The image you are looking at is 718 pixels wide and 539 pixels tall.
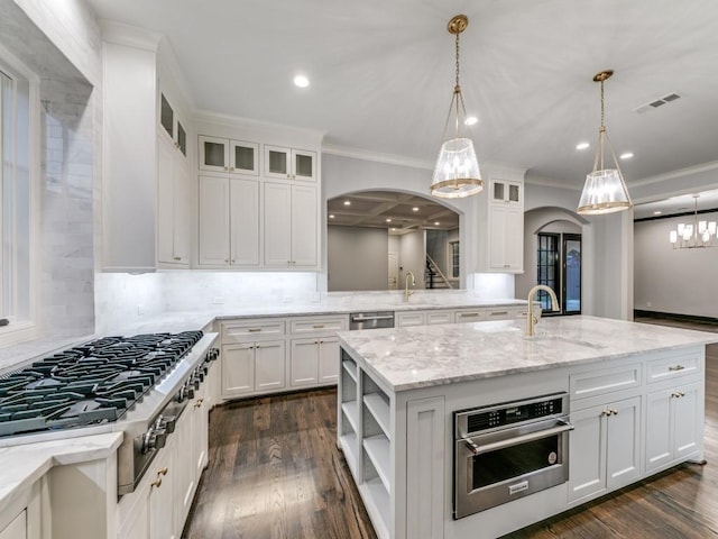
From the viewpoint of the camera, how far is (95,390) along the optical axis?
1.04m

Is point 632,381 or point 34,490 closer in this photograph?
point 34,490

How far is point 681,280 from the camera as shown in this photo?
26.2 feet

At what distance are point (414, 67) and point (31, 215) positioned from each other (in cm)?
271

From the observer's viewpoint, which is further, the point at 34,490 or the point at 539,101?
the point at 539,101

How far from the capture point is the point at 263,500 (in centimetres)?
174

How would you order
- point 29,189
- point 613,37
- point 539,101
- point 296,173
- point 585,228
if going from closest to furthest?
point 29,189 → point 613,37 → point 539,101 → point 296,173 → point 585,228

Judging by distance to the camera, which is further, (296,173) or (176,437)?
(296,173)

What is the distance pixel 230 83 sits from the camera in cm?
250

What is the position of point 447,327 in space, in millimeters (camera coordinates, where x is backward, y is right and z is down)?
(-2379, 719, 472)

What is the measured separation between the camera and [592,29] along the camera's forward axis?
75.0 inches

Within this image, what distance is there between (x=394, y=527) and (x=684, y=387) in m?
2.13

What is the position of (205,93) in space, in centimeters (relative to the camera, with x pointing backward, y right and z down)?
(-264, -139, -159)

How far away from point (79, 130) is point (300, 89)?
63.7 inches

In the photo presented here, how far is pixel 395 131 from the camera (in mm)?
3375

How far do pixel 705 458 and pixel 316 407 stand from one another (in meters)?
3.01

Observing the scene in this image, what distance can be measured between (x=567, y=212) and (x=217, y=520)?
695cm

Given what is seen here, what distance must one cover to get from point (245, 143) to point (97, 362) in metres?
2.60

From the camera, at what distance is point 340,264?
7637mm

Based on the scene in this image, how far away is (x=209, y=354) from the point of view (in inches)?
74.0

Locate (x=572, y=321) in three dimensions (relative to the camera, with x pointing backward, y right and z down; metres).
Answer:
(-2.62, 1.92, 0.47)

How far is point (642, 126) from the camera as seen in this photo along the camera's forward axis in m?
3.20

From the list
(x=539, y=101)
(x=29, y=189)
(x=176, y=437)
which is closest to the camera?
(x=176, y=437)
